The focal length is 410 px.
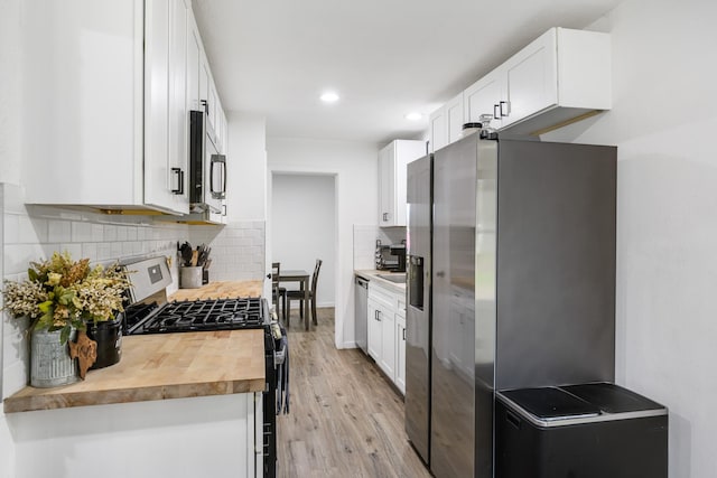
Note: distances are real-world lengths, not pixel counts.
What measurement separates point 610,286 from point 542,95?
932mm

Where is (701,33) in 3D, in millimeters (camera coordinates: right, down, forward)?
(1268, -761, 1529)

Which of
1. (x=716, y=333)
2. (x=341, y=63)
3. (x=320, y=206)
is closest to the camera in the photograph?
(x=716, y=333)

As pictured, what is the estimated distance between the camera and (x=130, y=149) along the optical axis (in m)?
1.17

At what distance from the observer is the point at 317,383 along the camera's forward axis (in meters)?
3.59

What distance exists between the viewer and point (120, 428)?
1.15 metres

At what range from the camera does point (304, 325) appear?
19.3 ft

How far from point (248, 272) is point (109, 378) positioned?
8.19 feet

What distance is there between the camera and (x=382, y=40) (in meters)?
2.29

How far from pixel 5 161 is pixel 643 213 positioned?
2.23 meters

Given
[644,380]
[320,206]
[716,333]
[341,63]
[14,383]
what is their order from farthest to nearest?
[320,206], [341,63], [644,380], [716,333], [14,383]

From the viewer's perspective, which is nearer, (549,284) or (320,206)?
(549,284)

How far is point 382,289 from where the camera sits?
3609 millimetres

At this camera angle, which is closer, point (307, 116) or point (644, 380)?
point (644, 380)

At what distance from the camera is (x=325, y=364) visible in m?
4.12

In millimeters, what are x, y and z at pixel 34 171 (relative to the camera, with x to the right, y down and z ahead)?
(-883, -183, 1128)

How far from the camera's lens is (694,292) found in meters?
1.56

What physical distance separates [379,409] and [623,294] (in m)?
1.89

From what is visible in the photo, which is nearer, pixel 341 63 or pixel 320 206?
pixel 341 63

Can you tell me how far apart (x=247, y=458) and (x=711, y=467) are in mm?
1645

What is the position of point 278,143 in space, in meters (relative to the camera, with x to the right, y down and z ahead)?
(-0.87, -1.04, 4.51)

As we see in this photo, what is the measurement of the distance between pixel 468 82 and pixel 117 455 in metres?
2.81

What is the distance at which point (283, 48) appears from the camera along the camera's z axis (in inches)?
93.7
